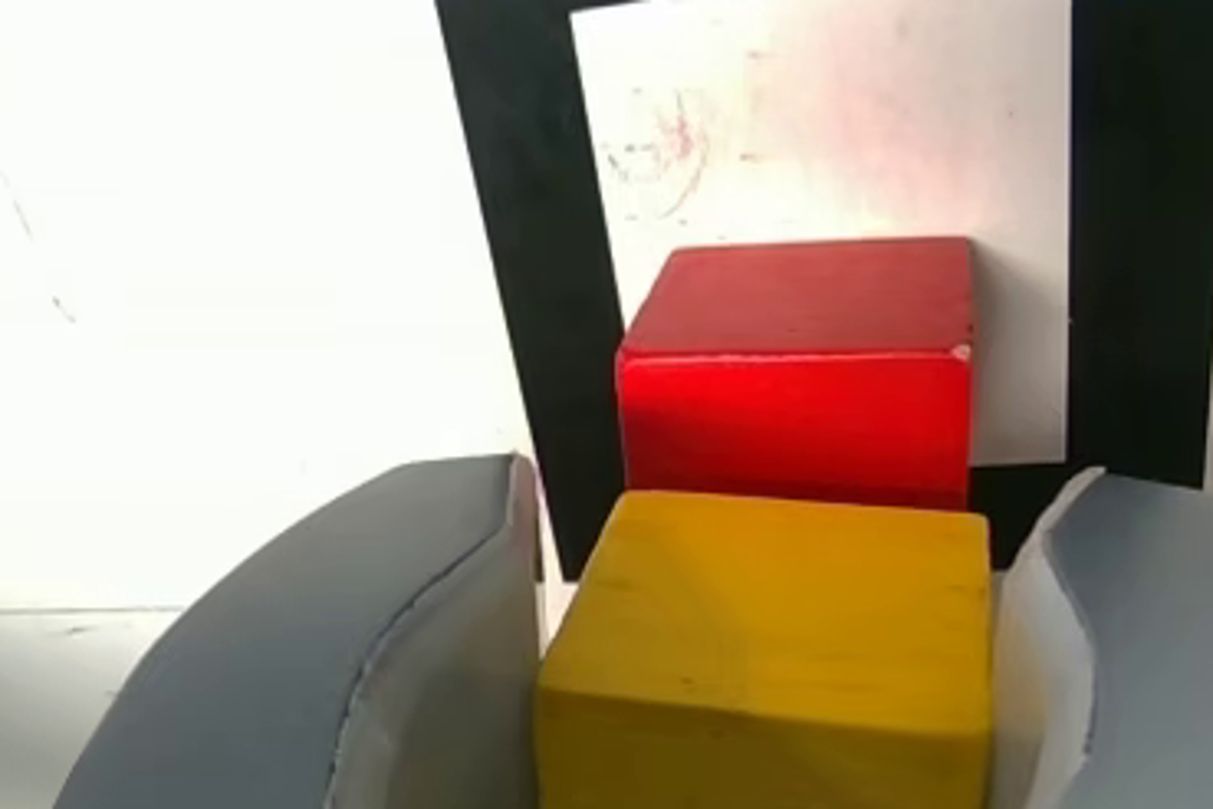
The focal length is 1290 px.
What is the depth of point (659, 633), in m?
0.121
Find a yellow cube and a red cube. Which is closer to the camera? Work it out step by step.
Yellow cube: at (767, 718), depth ≈ 11.0 cm
Red cube: at (807, 363), depth ≈ 14.2 cm
Compare the depths: 11.0 < 14.2
Closer to the camera: yellow cube
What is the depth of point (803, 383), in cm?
14.3
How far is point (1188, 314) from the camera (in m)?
0.168
